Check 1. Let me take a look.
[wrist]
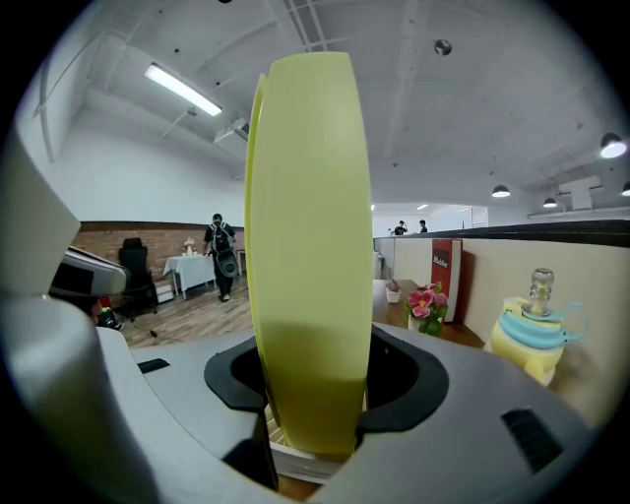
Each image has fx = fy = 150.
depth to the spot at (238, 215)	391 centimeters.
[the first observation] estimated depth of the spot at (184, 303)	196 centimeters.
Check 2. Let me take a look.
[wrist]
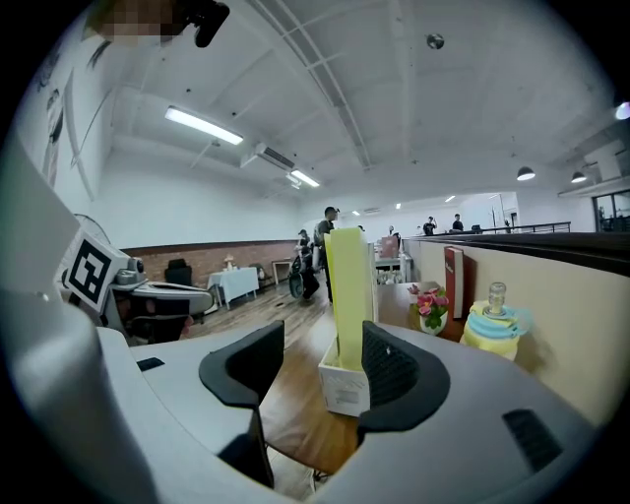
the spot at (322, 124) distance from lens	244 centimeters.
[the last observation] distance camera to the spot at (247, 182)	375 centimeters.
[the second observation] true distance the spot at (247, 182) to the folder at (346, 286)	458 centimeters.
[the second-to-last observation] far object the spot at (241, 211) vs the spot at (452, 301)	The spot at (241, 211).
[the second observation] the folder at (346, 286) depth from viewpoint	18 centimeters.
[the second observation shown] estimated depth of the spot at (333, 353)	25 centimeters.
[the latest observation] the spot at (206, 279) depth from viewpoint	278 centimeters.
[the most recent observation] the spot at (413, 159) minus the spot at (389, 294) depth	287 centimeters.
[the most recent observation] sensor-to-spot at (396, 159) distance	396 centimeters.
